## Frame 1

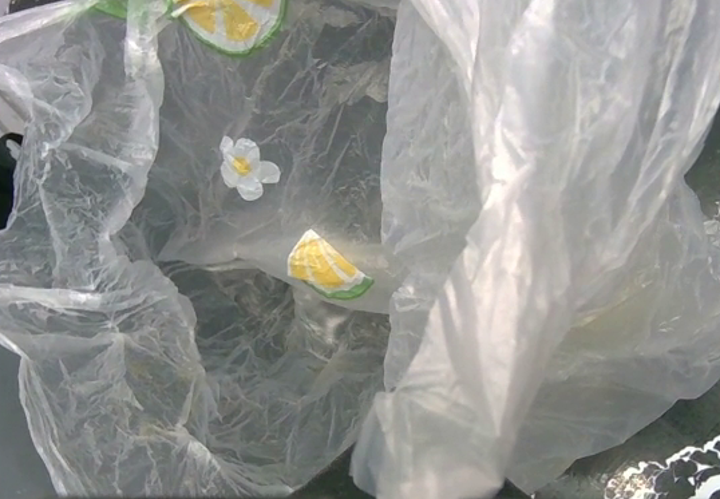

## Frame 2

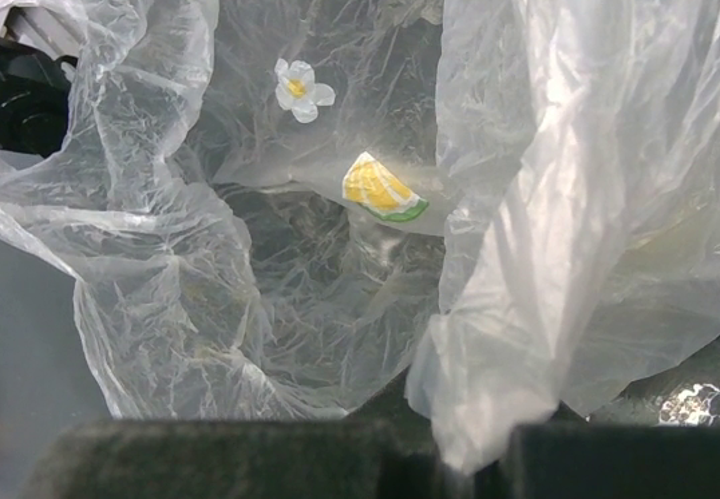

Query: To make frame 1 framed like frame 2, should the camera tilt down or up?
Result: Down.
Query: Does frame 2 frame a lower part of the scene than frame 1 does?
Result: Yes.
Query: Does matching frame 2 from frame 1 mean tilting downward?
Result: Yes.
